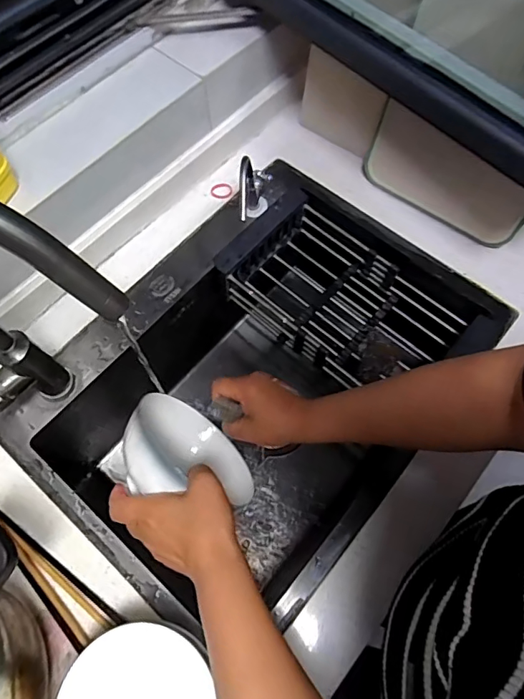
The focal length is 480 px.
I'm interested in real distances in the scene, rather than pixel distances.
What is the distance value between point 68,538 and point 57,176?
43.7 centimetres

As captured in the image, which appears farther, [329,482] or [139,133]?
[329,482]

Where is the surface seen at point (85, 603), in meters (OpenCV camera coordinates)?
(-0.190, 0.273, 0.512)

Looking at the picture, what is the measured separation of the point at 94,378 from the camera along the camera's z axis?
628 millimetres

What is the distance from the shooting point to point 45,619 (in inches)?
19.73

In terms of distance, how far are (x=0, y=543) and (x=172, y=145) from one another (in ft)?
1.801

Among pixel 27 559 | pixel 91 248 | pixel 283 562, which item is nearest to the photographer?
pixel 27 559

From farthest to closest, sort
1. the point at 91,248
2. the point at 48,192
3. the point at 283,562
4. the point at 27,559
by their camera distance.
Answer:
the point at 283,562
the point at 91,248
the point at 48,192
the point at 27,559

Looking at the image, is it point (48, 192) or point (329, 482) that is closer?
point (48, 192)

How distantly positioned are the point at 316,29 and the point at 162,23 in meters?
0.227

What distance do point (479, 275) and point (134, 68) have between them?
1.812 ft

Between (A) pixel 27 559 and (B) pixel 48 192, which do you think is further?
(B) pixel 48 192

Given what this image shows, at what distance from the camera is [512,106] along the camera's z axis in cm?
48.8

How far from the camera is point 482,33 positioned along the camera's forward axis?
0.844m

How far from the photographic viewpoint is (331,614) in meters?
0.520

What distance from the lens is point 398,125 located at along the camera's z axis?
65.7cm

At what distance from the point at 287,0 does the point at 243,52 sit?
0.096 metres

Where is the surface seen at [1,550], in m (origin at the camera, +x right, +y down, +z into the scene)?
(-0.211, 0.162, 0.385)

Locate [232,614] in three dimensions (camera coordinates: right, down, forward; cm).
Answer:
(-2.1, 18.6, 33.6)

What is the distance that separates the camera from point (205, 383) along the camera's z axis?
83.1 cm

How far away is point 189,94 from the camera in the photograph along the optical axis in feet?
2.125

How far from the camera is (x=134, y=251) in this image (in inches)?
27.35

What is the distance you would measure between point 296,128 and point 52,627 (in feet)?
2.450
